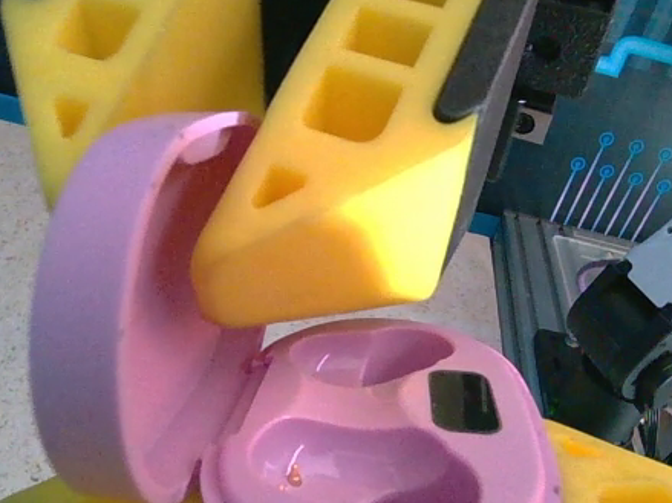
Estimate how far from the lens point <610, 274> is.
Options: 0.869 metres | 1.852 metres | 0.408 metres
0.408 metres
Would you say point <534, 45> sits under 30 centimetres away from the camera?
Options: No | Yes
Yes
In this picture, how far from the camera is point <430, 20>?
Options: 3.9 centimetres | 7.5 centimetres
7.5 centimetres
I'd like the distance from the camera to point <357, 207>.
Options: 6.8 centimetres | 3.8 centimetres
6.8 centimetres
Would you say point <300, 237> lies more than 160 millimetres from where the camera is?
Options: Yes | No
No
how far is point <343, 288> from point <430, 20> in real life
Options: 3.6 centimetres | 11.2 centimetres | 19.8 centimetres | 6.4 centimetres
3.6 centimetres
